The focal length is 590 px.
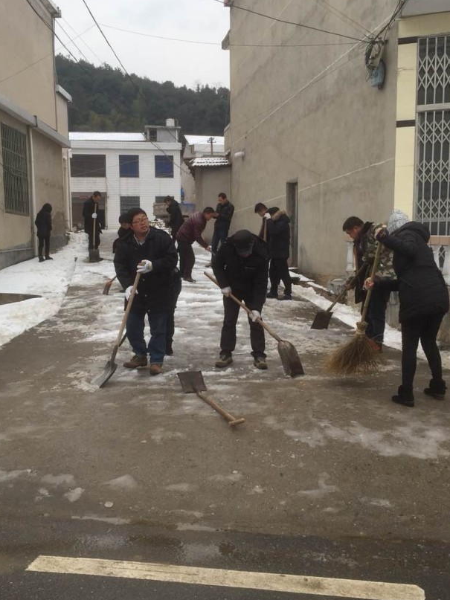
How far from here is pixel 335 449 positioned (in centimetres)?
420

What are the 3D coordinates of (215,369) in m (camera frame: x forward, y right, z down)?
(6.38, -0.11, 0.75)

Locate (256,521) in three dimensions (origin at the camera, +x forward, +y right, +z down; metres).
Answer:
(3.29, 0.18, 1.24)

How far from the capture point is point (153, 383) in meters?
5.88

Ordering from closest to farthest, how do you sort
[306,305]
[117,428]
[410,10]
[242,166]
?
[117,428], [410,10], [306,305], [242,166]

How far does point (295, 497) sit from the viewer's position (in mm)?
3561

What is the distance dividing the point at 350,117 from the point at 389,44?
5.46 ft

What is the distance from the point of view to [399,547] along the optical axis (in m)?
3.04

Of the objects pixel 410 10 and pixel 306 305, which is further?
pixel 306 305

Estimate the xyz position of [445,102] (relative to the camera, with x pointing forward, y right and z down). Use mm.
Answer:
(8553, 3105, -2791)

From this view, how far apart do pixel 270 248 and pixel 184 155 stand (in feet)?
125

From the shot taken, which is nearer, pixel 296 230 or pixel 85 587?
pixel 85 587

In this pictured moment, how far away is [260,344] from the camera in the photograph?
6495mm

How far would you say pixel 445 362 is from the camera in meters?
6.52

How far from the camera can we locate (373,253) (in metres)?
6.60

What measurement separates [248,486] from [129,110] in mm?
55907

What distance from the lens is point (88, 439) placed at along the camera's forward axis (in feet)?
14.6

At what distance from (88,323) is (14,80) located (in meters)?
8.86

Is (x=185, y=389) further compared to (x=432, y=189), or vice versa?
(x=432, y=189)

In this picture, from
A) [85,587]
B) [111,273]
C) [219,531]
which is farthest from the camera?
[111,273]

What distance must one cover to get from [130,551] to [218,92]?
67.7 m

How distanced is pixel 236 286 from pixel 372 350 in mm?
1630

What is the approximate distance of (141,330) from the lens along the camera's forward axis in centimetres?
633
